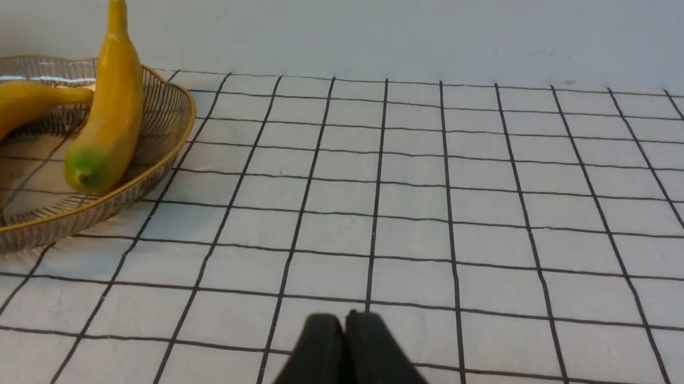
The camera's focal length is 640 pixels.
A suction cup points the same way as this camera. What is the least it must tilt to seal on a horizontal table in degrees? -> approx. 55 degrees
